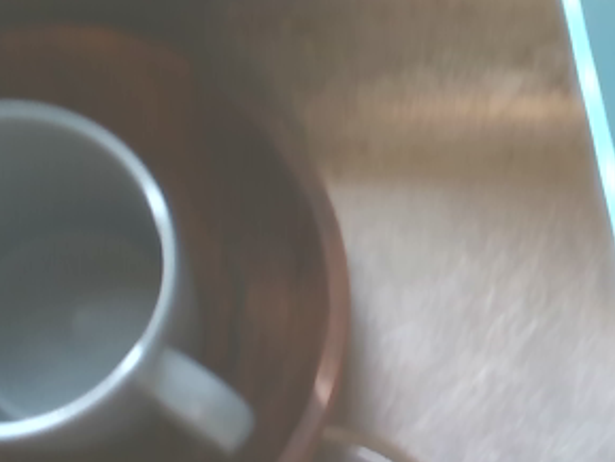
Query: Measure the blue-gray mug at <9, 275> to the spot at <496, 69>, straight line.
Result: 17.3 centimeters
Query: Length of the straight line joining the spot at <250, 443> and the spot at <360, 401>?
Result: 4.9 centimeters
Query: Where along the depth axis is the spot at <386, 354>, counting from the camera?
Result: 41.6 centimeters
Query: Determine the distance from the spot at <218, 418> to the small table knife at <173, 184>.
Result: not in view
